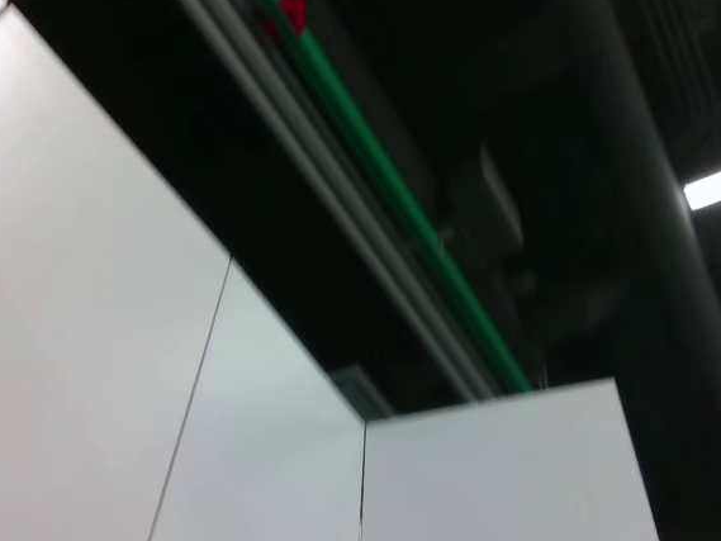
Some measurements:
point (121, 302) z-depth (m) = 0.80
farther one between point (50, 88) and point (634, 378) = point (634, 378)
point (456, 484) or point (575, 84) in front = point (456, 484)
point (551, 39) observed depth (m) = 2.72
estimated depth of point (379, 95) (m) = 2.76
3D dist point (551, 39) to point (379, 95) (m) = 0.62
